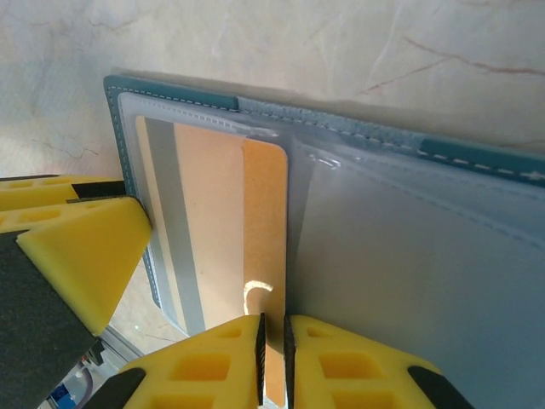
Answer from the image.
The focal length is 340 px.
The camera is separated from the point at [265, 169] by 3in.
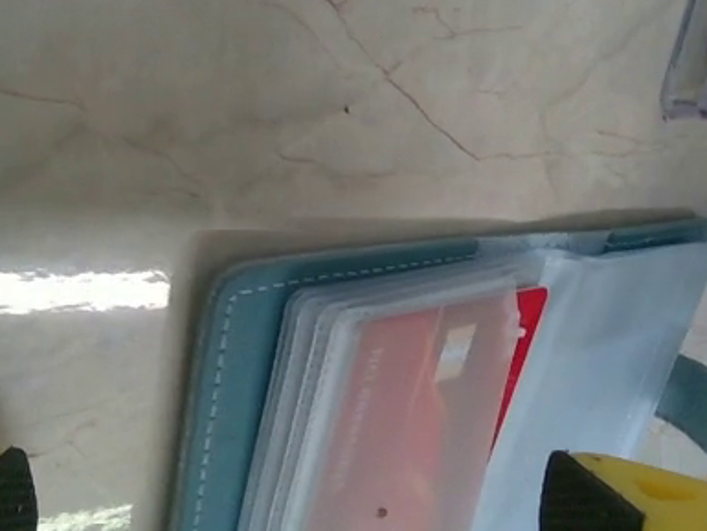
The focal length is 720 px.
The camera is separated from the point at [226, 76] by 4in.
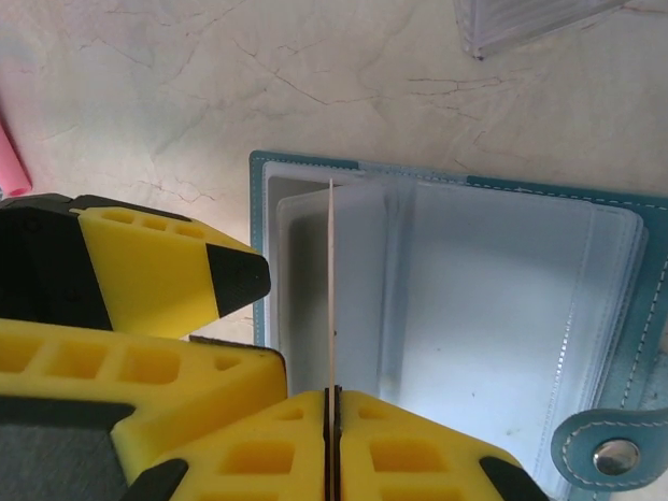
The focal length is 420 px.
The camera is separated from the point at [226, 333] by 10in.
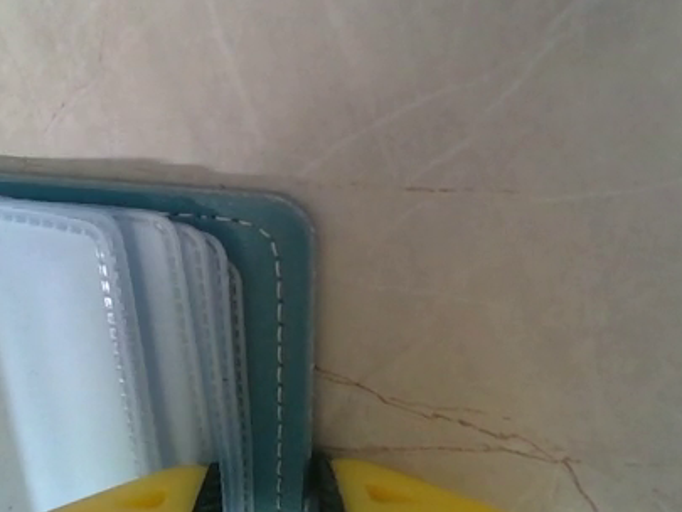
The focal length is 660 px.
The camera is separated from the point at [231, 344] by 3in.
